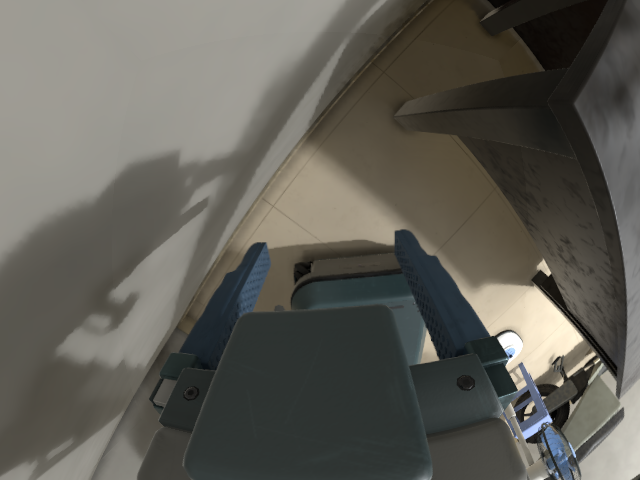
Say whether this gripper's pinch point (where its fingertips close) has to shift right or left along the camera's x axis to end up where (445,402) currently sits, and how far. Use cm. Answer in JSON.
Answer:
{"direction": "right", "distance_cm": 2.0}

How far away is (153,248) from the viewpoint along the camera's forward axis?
149 millimetres

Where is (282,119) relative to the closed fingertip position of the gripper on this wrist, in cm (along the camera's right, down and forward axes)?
(-4.8, -13.8, 10.1)

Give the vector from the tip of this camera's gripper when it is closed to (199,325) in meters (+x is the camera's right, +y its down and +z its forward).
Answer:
(-0.055, 0.029, -0.074)

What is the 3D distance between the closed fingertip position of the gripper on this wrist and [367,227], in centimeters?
79.6

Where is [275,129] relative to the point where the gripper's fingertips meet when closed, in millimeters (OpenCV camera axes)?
(-57, -129, 109)

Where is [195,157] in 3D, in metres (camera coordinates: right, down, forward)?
(-0.065, -0.043, 0.123)

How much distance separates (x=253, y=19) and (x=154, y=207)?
9.6 centimetres

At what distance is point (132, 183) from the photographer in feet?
0.257

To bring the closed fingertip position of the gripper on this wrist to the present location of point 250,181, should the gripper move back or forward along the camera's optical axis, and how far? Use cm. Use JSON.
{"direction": "forward", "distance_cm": 23.5}

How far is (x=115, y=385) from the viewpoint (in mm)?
249

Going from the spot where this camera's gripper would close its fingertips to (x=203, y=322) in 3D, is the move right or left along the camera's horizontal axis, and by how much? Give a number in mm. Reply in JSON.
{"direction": "left", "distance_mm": 54}

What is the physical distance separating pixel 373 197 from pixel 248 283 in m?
0.822

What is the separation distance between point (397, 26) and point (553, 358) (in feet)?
7.457

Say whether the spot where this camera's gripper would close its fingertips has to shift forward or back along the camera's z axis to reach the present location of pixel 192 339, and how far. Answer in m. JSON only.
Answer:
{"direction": "back", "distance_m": 0.081}

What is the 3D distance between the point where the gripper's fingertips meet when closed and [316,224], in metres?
0.783

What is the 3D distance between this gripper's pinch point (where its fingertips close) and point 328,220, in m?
0.776

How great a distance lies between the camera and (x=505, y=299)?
1.069 metres

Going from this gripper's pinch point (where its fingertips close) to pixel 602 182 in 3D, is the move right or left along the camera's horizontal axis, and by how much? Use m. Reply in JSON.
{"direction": "right", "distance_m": 0.226}

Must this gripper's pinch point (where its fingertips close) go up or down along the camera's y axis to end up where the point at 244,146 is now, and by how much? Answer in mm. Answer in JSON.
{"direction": "up", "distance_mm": 83}
